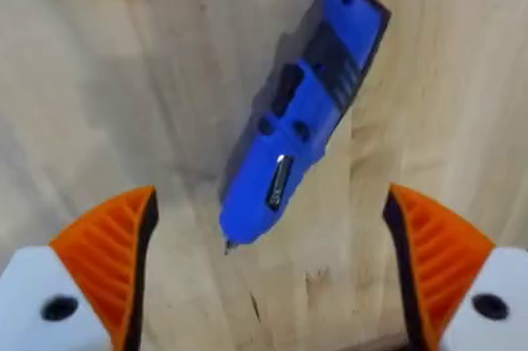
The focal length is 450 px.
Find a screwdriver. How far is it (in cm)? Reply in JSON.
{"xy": [304, 113], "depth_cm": 29.2}
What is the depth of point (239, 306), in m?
0.48
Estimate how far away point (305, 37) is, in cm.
29.7
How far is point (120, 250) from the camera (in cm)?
16.9
